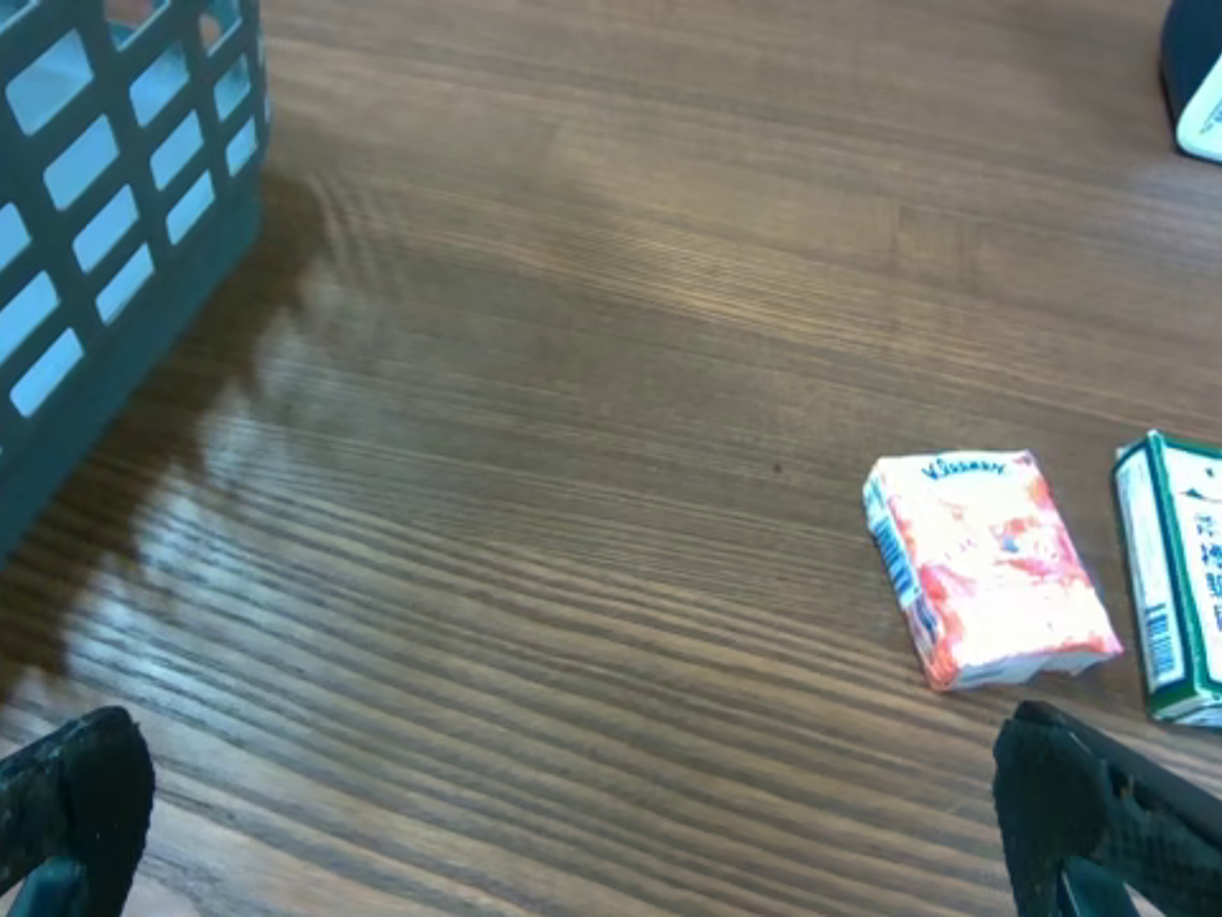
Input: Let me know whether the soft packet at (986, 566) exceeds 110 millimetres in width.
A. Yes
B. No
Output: B
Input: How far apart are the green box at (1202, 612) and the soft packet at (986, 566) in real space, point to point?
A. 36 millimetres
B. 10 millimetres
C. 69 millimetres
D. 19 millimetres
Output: C
